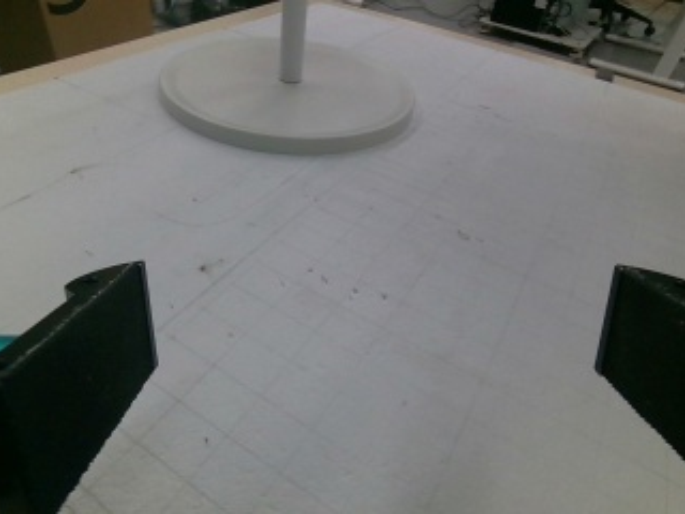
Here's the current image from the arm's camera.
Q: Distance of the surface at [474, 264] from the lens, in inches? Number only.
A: 10.1
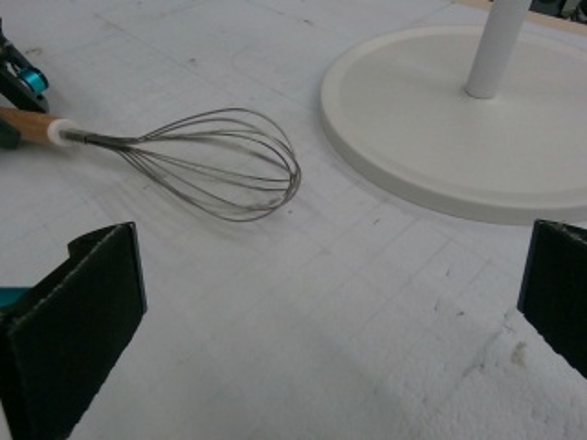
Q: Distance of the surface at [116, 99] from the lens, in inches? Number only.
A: 11.7
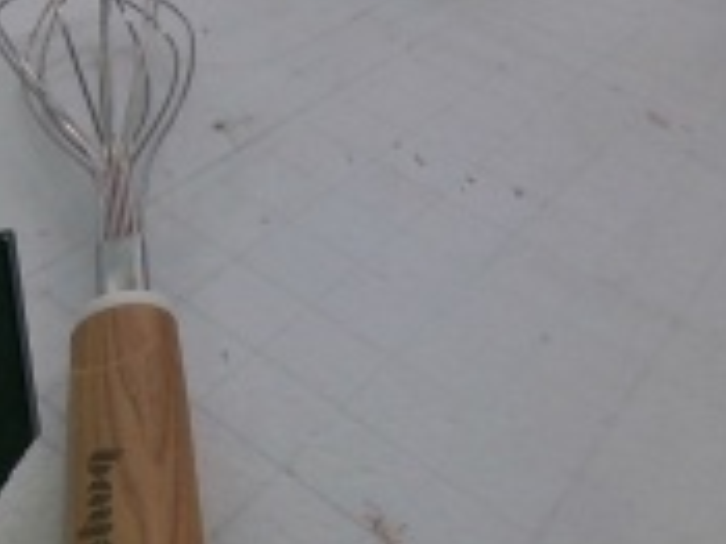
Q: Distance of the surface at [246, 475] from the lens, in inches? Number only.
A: 7.1
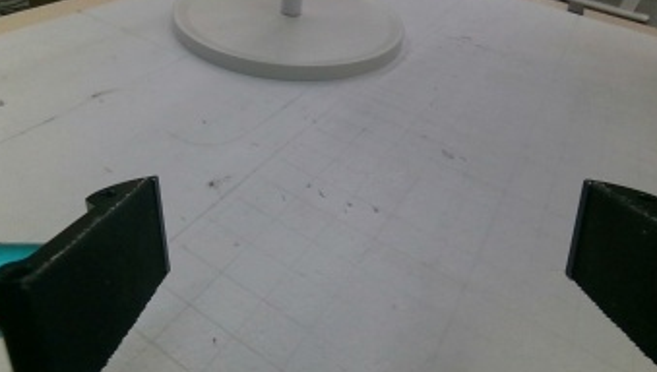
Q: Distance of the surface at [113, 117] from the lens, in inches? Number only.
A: 10.3
